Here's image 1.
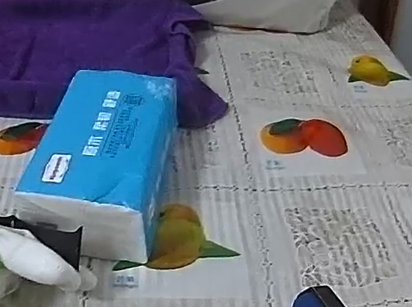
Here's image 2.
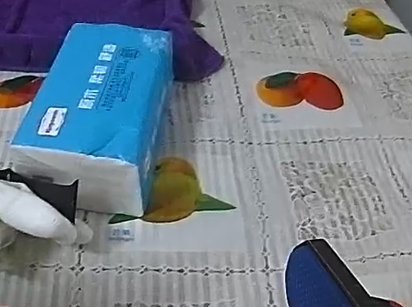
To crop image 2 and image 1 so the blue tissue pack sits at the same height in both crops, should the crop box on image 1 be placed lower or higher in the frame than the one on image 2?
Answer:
Lower
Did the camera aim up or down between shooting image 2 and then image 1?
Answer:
Up
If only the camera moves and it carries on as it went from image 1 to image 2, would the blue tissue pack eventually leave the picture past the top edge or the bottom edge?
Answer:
The top edge
